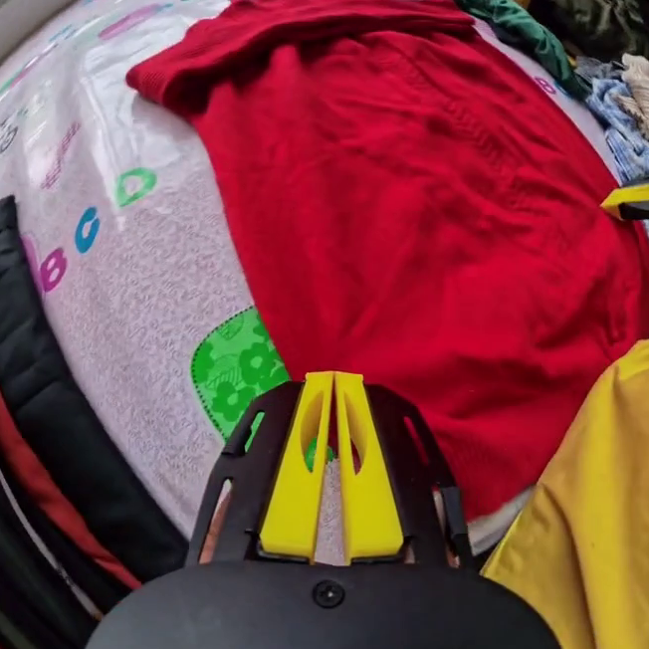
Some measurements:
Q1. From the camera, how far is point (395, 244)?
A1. 24.2 centimetres

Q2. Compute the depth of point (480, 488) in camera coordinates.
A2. 19.4 centimetres

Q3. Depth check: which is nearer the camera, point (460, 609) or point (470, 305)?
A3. Point (460, 609)

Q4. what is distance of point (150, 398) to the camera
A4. 21.3 centimetres

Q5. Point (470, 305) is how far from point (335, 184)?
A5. 16.3 centimetres

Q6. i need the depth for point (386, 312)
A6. 22.9 centimetres

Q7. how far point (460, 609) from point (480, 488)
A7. 21.4 centimetres

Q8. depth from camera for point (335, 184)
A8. 25.1 centimetres

